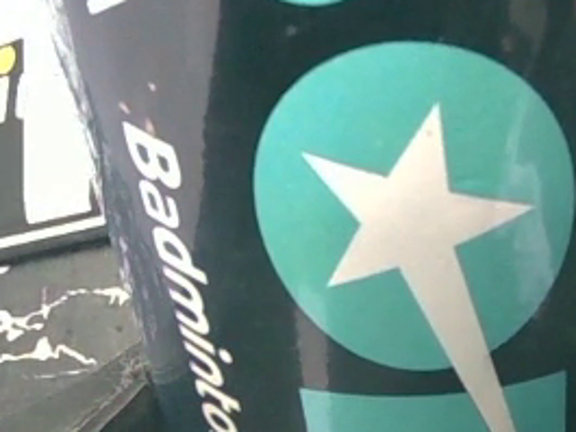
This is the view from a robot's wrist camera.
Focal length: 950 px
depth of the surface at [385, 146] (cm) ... 7.2
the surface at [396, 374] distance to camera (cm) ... 8.2
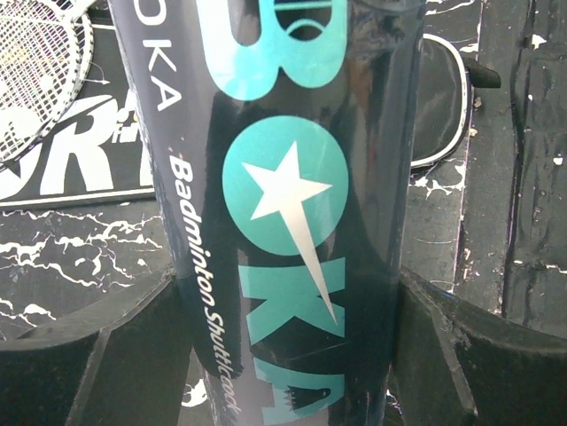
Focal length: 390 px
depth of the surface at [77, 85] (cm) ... 39.5
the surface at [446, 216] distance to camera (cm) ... 27.7
